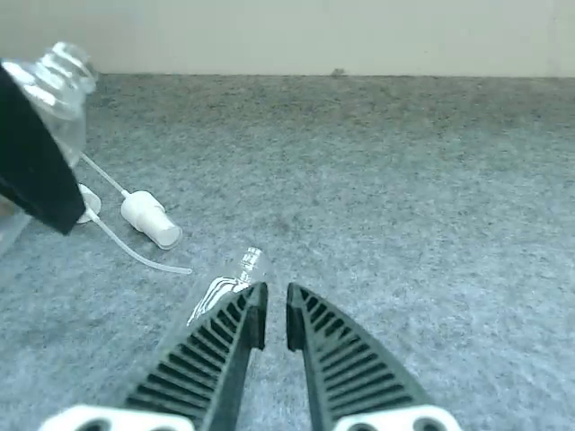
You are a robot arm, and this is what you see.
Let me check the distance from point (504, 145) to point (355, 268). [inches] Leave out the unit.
7.0
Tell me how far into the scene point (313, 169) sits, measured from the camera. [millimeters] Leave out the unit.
310
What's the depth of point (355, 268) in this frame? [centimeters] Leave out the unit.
24.0
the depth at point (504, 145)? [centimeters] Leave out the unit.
32.5
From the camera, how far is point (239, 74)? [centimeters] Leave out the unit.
42.3
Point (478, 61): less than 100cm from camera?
Yes.
